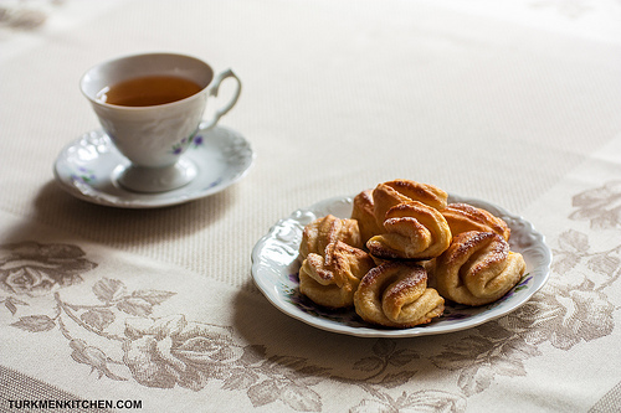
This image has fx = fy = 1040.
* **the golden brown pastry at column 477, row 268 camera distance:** 60.8 cm.
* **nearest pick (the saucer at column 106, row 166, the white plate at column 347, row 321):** The white plate.
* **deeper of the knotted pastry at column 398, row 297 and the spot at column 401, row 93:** The spot at column 401, row 93.
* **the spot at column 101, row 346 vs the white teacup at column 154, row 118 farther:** The white teacup at column 154, row 118.
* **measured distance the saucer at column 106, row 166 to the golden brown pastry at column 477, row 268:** 33.8 cm.
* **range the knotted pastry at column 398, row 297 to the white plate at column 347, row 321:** 4.0 cm.
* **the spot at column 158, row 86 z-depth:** 80.3 cm.
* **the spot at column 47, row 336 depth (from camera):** 63.3 cm.
